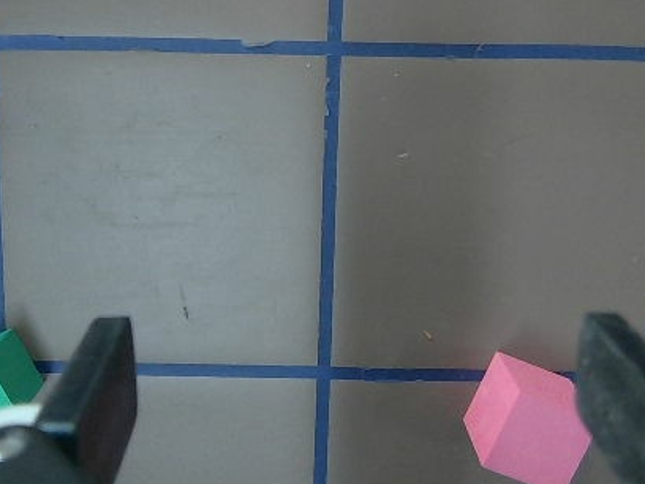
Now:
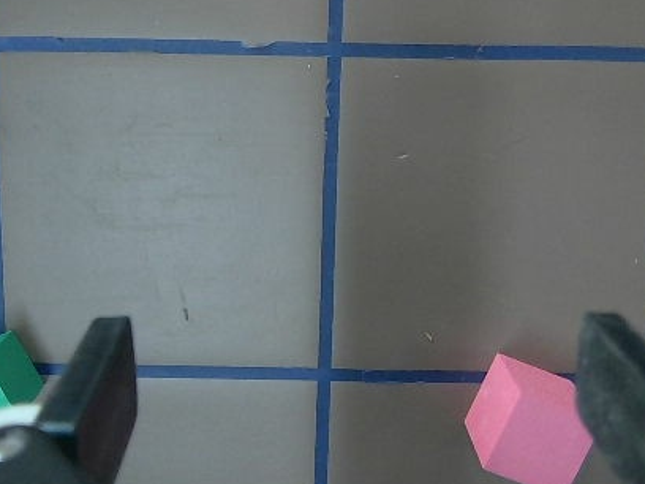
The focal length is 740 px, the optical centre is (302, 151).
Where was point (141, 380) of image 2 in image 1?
[141, 378]
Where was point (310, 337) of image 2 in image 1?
[310, 336]
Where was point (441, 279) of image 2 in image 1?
[441, 277]
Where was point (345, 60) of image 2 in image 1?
[345, 59]
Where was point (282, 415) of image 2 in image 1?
[281, 413]
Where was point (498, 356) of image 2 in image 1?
[497, 355]
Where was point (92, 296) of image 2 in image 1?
[92, 294]
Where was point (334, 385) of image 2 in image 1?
[333, 383]
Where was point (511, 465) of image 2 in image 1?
[510, 463]
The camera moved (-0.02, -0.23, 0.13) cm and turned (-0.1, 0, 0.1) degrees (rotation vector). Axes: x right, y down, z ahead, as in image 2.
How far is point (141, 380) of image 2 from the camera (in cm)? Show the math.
Match in image 1: (141, 378)
Lens distortion: small
Corrected for the turn = (141, 378) rotated by (0.1, 0, -0.1) degrees = (141, 377)
Shift in y = 377 - 380 = -3 px, too small to triangulate
Depth: about 54.4 cm
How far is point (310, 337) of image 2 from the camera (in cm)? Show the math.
Match in image 1: (310, 336)
Lens distortion: small
Corrected for the turn = (310, 336) rotated by (0.1, 0, -0.1) degrees = (310, 335)
Shift in y = 335 - 337 = -2 px, too small to triangulate
Depth: about 53.7 cm
